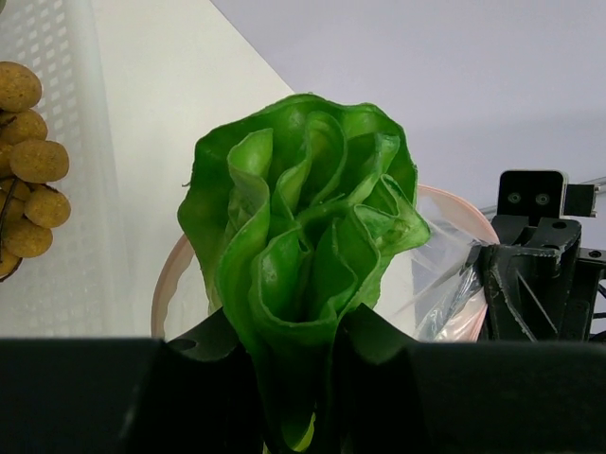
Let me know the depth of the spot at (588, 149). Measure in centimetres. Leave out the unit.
73.8

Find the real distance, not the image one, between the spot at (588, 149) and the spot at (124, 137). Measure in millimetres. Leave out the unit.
843

